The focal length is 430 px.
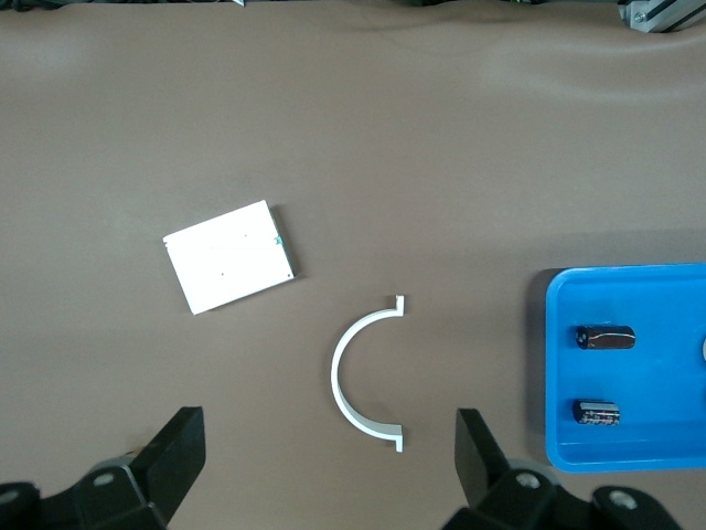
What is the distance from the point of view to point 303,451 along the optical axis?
1.845 feet

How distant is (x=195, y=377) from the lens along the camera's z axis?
0.55m

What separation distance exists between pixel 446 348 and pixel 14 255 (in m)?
0.56

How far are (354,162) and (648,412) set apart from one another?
0.51 m

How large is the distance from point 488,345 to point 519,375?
60 mm

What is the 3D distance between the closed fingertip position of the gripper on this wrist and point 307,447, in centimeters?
43.7

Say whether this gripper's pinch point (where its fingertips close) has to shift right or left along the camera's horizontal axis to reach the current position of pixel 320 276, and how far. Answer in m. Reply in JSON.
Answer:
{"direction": "left", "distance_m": 0.036}

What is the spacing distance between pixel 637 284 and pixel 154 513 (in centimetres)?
62.3

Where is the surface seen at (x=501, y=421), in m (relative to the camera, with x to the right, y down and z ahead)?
(0.193, 0.201, 0.566)

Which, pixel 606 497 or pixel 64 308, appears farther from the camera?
pixel 64 308

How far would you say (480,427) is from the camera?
0.437 ft

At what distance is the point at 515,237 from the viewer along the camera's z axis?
551mm

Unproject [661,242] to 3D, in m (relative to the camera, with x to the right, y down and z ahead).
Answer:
(0.400, -0.036, 0.555)

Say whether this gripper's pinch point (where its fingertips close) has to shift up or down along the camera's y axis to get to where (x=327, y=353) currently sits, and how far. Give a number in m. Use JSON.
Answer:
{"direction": "down", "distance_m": 0.047}

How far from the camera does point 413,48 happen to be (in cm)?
53.5

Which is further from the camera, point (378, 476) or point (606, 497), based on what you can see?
point (378, 476)

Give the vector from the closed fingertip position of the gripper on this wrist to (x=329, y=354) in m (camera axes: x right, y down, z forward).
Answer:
(-0.025, 0.048, 0.391)

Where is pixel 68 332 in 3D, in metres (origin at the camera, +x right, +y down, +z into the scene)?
(-0.371, 0.081, 0.546)

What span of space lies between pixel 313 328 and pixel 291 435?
5.73 inches

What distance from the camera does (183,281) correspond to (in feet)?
1.66

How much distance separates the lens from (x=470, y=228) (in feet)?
1.80

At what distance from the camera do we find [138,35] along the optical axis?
0.53 meters

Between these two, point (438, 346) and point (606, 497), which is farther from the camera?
point (438, 346)

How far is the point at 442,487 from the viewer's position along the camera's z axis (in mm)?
570

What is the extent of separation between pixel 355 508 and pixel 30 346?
0.47 m
